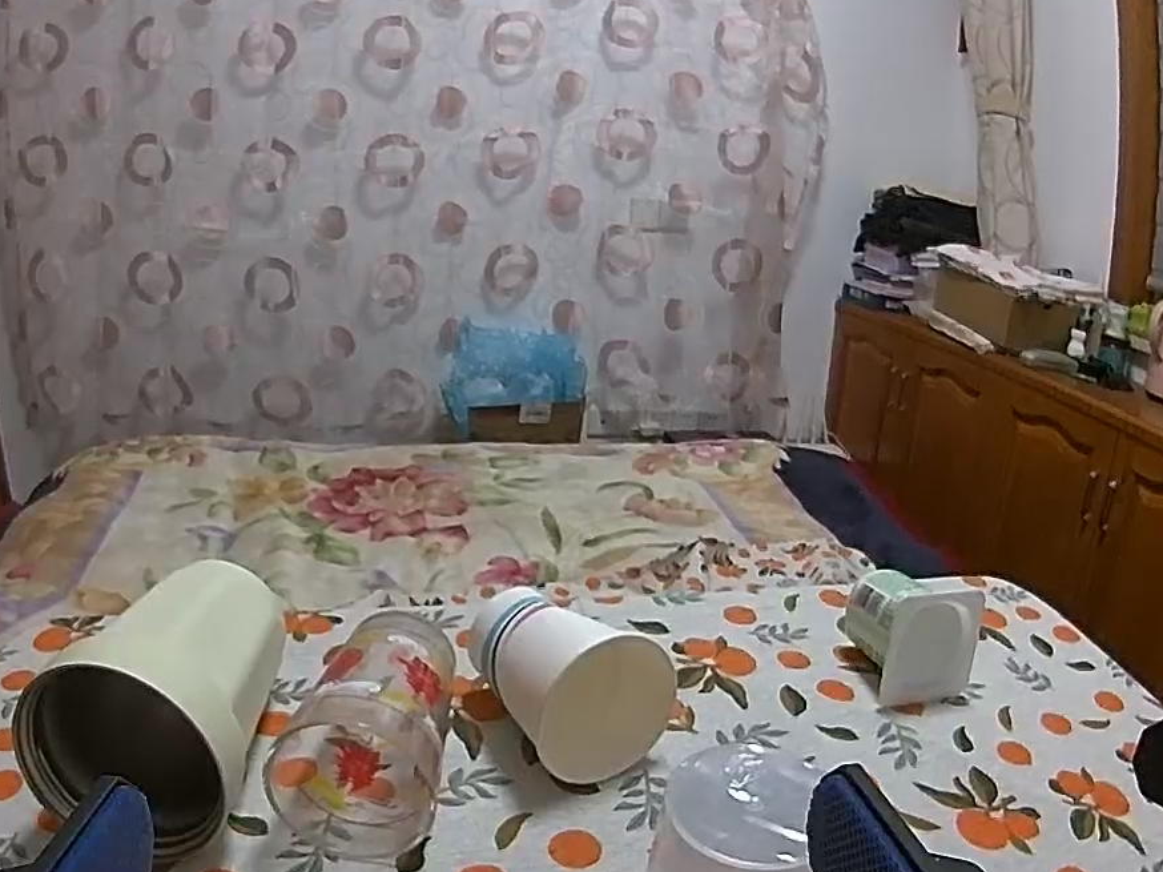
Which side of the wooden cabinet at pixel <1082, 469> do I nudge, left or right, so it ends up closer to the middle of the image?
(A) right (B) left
A

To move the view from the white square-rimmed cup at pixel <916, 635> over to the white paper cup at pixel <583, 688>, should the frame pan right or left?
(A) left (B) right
A

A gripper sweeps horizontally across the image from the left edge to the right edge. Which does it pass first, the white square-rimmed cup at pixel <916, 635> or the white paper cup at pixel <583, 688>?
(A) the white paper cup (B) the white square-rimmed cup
A

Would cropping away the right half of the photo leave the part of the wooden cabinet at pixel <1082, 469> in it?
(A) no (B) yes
A

